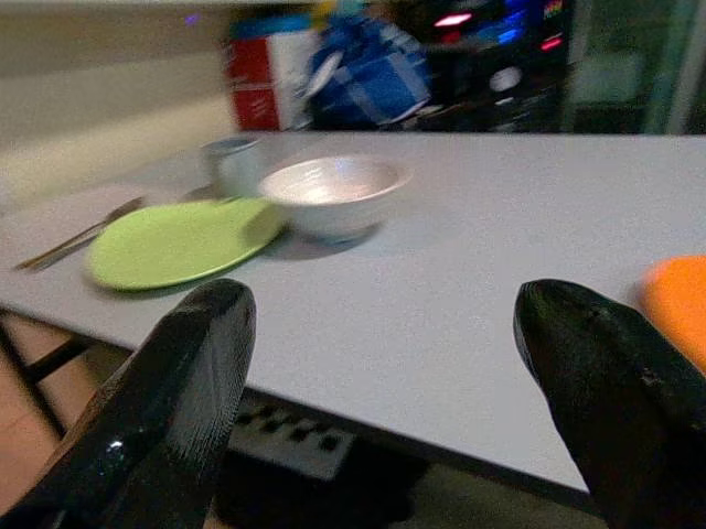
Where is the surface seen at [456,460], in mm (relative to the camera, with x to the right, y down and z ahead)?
(56, 110, 244)

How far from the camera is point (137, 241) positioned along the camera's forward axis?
52.1cm

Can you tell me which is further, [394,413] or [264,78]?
[264,78]

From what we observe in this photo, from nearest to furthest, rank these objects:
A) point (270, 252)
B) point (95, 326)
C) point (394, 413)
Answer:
point (394, 413) < point (95, 326) < point (270, 252)

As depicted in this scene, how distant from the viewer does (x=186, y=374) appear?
6.4 cm

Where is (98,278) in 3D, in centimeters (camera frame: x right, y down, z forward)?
(-25.0, 1.9, 43.9)

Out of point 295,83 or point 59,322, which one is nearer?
point 59,322

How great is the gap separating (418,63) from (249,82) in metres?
0.40

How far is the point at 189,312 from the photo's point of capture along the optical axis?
0.08 m

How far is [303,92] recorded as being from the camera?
1.06 m

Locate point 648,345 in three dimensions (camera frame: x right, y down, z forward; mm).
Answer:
(44, 13, 67)

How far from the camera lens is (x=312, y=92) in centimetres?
103.9

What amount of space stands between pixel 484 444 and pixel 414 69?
94.0cm

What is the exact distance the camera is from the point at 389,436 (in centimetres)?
26.2

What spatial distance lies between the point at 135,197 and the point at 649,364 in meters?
0.77

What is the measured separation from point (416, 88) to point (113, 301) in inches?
31.90

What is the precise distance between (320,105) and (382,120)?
15.8 cm

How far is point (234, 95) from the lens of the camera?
1.10 meters

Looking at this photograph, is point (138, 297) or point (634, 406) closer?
point (634, 406)

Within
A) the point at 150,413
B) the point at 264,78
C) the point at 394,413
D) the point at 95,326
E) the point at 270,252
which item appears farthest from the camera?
the point at 264,78

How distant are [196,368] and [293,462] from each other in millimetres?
846

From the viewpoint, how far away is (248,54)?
1.03 meters

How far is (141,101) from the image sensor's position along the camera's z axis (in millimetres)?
905
